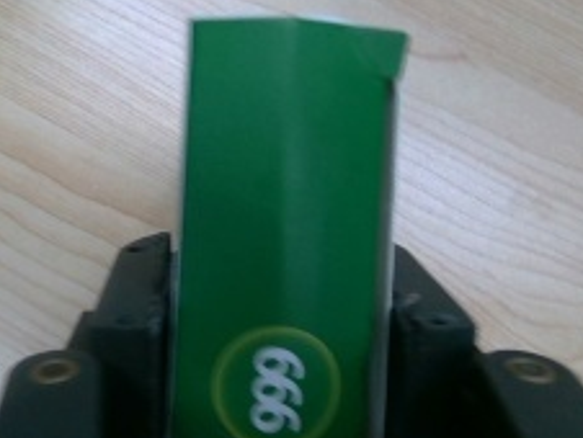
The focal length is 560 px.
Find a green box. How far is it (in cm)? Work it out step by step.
Pixel: (287, 168)
Endpoints: (180, 285), (389, 297)
Apparent span = √((389 - 180)² + (297 - 285)²) = 209 px
True span ≈ 3.0 cm
Depth = focal length × true span / apparent span = 560 × 3.0 / 209 = 8.0 cm
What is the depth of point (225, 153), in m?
0.079
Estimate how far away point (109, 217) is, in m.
0.211
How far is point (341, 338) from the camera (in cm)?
7.9
